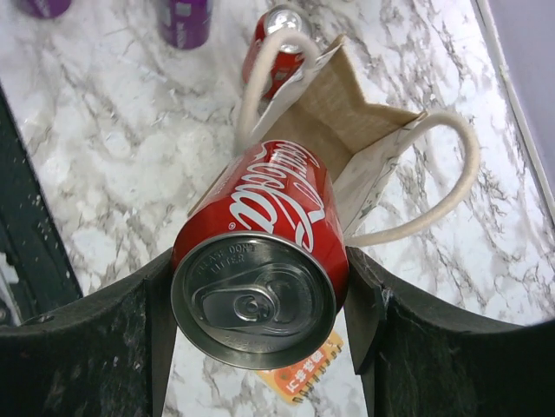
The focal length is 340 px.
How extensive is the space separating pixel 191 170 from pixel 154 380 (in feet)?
1.146

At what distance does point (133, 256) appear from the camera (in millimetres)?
404

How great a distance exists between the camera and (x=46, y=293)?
0.377 metres

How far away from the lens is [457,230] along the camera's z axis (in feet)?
1.749

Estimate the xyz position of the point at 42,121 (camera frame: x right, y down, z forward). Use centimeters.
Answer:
(-27.2, -10.2, 38.8)

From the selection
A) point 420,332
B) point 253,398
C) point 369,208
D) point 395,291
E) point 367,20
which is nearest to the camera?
point 420,332

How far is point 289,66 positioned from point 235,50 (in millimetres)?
125

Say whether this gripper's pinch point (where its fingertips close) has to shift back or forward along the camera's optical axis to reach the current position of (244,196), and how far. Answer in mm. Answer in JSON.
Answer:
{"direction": "back", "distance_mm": 36}

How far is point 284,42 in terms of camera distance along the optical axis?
0.697 feet

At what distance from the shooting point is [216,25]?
17.78 inches

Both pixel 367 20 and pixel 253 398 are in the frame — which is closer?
pixel 253 398

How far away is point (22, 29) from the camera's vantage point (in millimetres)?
389

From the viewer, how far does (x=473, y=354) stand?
0.050 m

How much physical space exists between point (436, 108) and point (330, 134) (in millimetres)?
213

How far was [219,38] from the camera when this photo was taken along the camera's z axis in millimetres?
451

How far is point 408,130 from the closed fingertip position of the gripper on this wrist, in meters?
0.254

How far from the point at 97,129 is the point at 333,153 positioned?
11.73 inches

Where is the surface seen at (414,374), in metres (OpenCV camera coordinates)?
(0.028, 0.034, 0.070)

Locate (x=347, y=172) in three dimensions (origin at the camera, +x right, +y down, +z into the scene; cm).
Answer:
(9.1, -5.0, 45.8)

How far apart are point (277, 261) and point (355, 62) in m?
0.478

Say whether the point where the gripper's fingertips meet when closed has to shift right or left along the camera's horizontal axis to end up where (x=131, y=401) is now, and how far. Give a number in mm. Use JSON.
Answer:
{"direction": "left", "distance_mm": 31}

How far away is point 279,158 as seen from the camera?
15.5 cm

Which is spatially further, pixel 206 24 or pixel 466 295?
pixel 466 295

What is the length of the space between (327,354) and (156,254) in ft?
0.834

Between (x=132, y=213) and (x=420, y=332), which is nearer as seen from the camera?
(x=420, y=332)

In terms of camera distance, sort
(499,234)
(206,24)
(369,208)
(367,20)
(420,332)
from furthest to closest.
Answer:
(499,234) > (367,20) > (206,24) > (369,208) > (420,332)

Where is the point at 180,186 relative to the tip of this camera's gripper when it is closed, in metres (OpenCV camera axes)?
(-0.116, -0.048, 0.275)
